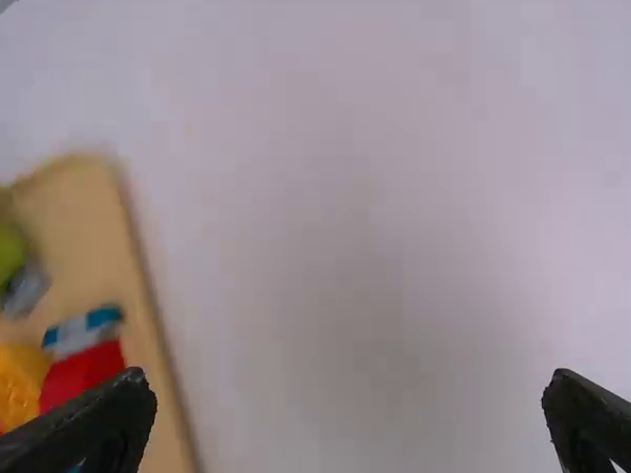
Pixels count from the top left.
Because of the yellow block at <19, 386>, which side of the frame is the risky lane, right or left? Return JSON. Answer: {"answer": "left"}
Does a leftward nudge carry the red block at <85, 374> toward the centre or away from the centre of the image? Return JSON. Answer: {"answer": "away from the centre"}
